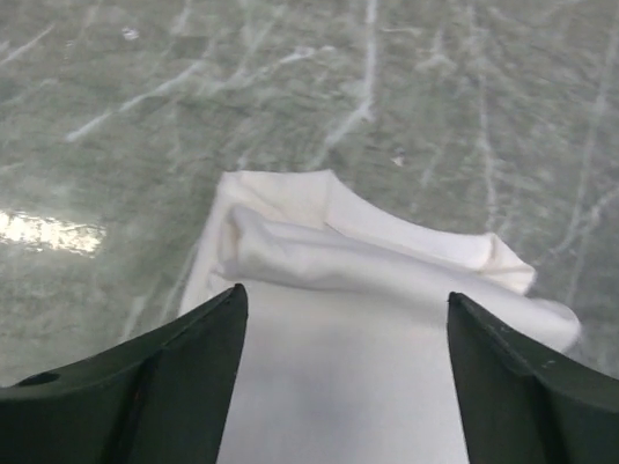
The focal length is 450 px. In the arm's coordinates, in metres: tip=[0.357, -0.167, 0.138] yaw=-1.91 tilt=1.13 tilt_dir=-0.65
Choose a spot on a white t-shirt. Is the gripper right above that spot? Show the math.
White t-shirt: pixel (366, 256)
Spot straight below the gripper: (235, 306)
Error right in the image ~ 0.053 m
Error up in the image ~ 0.026 m
Image right, in the arm's axes = (cos(yaw), sin(yaw)) = (cos(-1.91), sin(-1.91)) = (-0.333, -0.943)
Image up, in the arm's axes = (-sin(yaw), cos(yaw)) = (0.943, -0.333)
Move = error right * image right + error up * image up = 0.053 * (-0.333, -0.943) + 0.026 * (0.943, -0.333) = (0.007, -0.059) m
Target = tip + move = (0.357, -0.167) + (0.007, -0.059) = (0.364, -0.226) m
Distance to move = sqrt(0.007**2 + (-0.059)**2) = 0.059 m
Lined up (within 0.02 m)? 0.059 >= 0.02, so no
